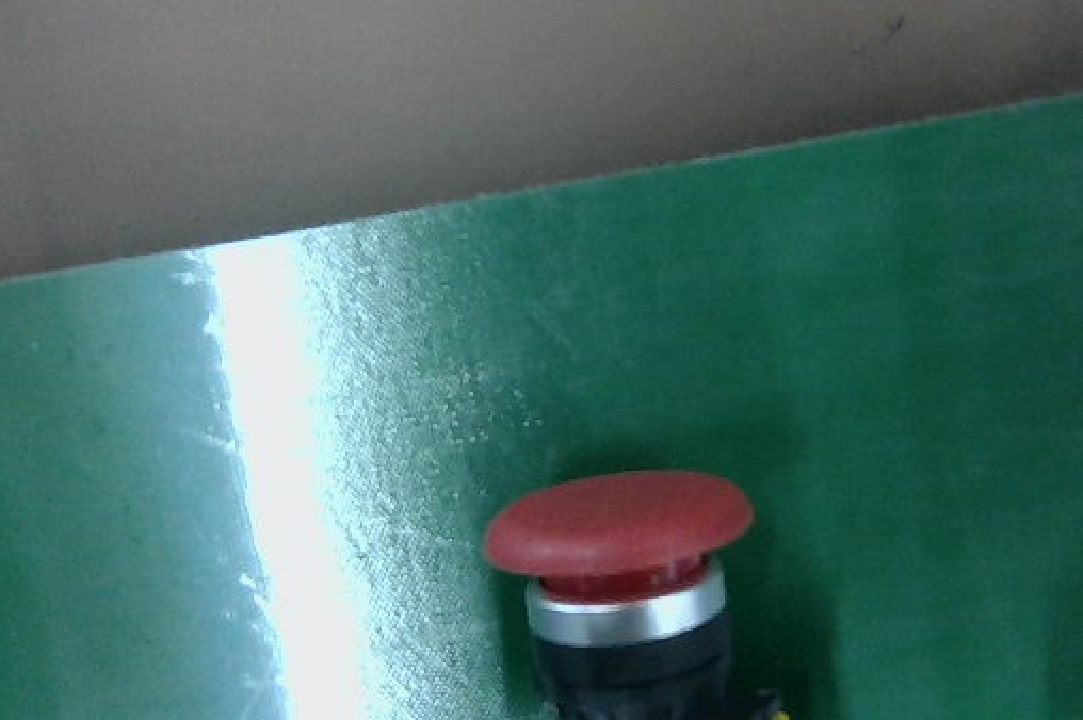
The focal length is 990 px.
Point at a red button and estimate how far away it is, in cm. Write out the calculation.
Pixel: (634, 533)
Edges: (484, 541), (744, 528)
Size in pixels = √((744 − 484)² + (541 − 528)²) = 260 px
Real size ≈ 4.0 cm
Depth = focal length × real size / size in pixels = 990 × 4.0 / 260 = 15.2 cm
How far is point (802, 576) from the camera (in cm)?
16.7
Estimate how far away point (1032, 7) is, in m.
0.220
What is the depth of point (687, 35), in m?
0.224
